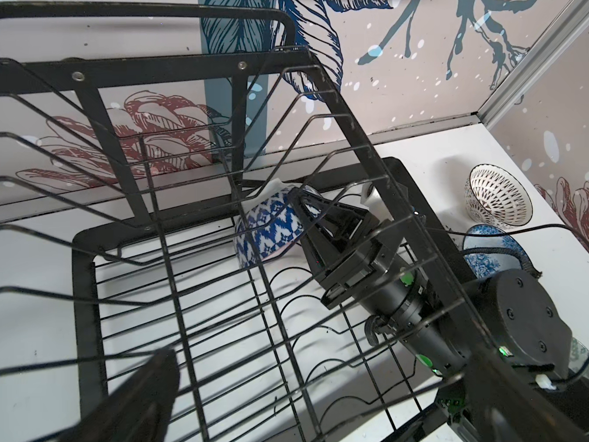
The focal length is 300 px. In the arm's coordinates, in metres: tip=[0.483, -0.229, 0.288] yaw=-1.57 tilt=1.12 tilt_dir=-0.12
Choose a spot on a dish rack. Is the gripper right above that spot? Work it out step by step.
Dish rack: pixel (14, 403)
Spot straight below the gripper: (251, 407)
Gap right in the image ≈ -0.208 m
Gap up in the image ≈ 0.002 m
Image right, in the arm's axes = (cos(yaw), sin(yaw)) = (cos(-1.57), sin(-1.57)) = (0.001, -1.000)
Image up, in the arm's axes = (-sin(yaw), cos(yaw)) = (1.000, 0.001)
Move = gap right · image right + gap up · image up = -0.208 · (0.001, -1.000) + 0.002 · (1.000, 0.001) = (0.002, 0.208) m
Goal = tip + move = (0.483, -0.229) + (0.002, 0.208) = (0.485, -0.021) m
Distance to move = √(0.002² + 0.208²) = 0.208 m
Lined up (within 0.02 m)? 0.208 ≥ 0.02, so no
